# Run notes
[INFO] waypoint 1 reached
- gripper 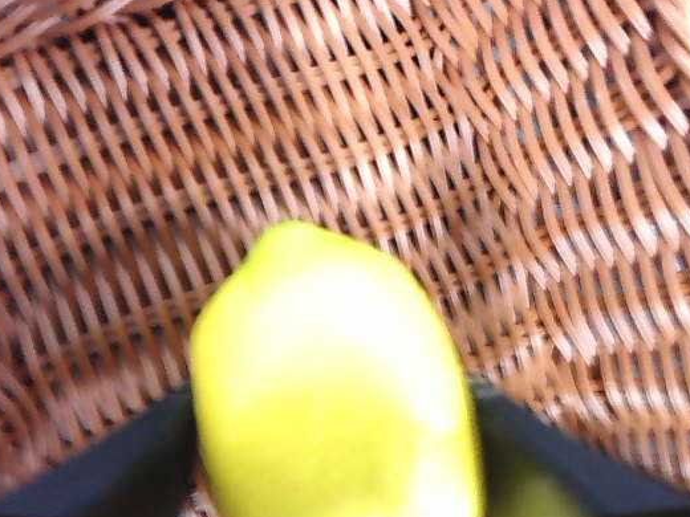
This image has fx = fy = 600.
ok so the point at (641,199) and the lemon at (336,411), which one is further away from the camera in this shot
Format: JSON {"value": "point at (641,199)"}
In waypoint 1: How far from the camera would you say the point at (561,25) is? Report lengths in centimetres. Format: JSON {"value_cm": 14.5}
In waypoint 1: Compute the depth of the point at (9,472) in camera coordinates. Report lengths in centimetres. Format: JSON {"value_cm": 13.9}
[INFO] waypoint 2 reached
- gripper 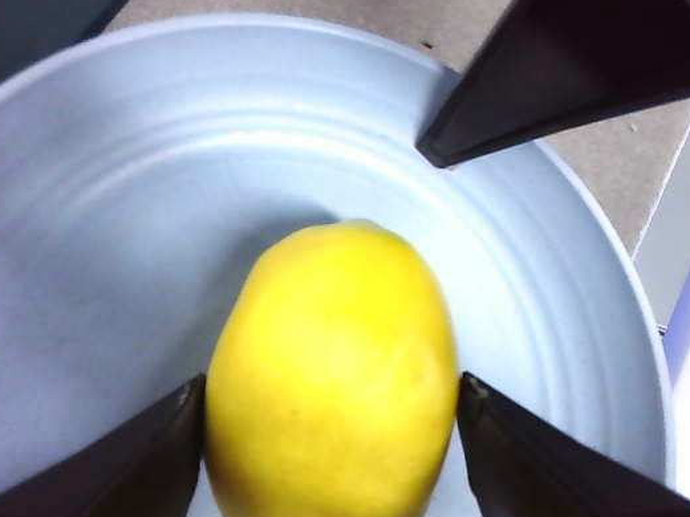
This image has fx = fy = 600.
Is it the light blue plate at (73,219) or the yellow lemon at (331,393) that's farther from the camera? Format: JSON {"value": "light blue plate"}
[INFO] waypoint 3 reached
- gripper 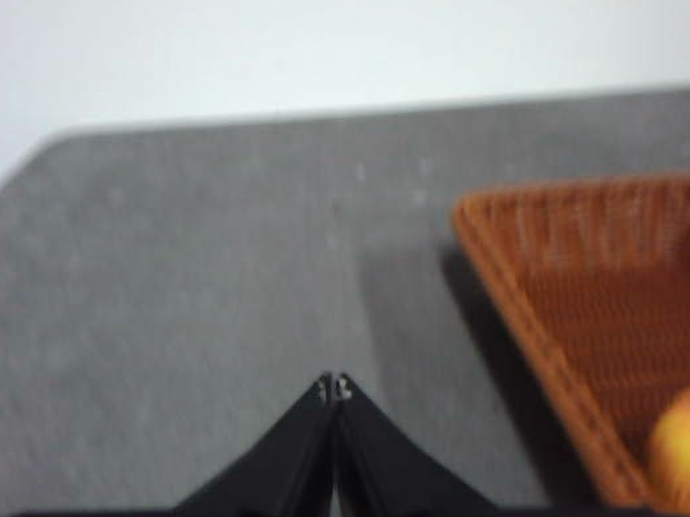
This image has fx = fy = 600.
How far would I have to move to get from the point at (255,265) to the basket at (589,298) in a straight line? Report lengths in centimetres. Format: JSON {"value_cm": 22.9}
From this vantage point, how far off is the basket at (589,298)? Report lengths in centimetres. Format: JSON {"value_cm": 37.8}
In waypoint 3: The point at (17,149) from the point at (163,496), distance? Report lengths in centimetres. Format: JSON {"value_cm": 60.2}
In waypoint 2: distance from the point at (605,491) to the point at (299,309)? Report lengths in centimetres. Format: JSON {"value_cm": 5.6}
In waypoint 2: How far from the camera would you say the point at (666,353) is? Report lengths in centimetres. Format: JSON {"value_cm": 26.2}
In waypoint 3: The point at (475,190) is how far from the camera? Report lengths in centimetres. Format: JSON {"value_cm": 53.8}
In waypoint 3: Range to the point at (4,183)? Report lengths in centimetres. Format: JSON {"value_cm": 60.4}
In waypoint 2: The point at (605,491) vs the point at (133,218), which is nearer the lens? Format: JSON {"value": "point at (605,491)"}
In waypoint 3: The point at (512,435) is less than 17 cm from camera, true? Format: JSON {"value": false}
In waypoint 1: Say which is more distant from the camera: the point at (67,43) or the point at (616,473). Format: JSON {"value": "point at (67,43)"}
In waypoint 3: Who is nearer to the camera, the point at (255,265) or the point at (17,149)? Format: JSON {"value": "point at (255,265)"}
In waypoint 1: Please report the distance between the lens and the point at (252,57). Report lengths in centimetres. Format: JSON {"value_cm": 16.5}
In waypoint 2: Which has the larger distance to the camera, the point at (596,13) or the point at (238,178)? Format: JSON {"value": "point at (238,178)"}
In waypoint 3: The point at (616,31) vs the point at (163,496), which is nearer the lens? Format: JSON {"value": "point at (163,496)"}
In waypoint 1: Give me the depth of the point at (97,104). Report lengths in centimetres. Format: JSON {"value_cm": 15.8}
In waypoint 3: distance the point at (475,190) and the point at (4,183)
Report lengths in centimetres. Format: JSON {"value_cm": 46.2}
